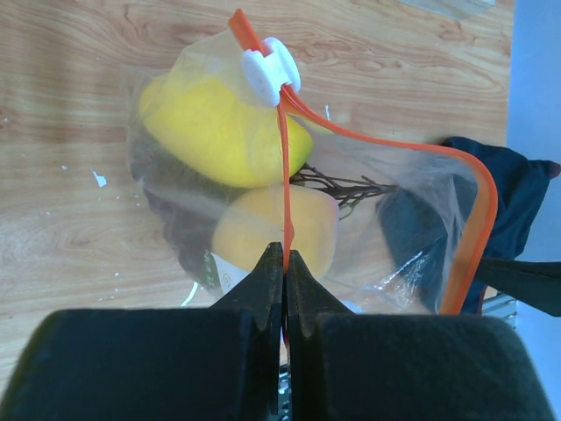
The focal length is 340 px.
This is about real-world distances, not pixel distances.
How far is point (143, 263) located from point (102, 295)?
Around 43 mm
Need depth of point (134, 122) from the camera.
Around 296 mm
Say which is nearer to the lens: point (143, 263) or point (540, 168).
Point (143, 263)
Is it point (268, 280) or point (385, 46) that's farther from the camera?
Point (385, 46)
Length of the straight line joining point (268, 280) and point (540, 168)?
Around 570 mm
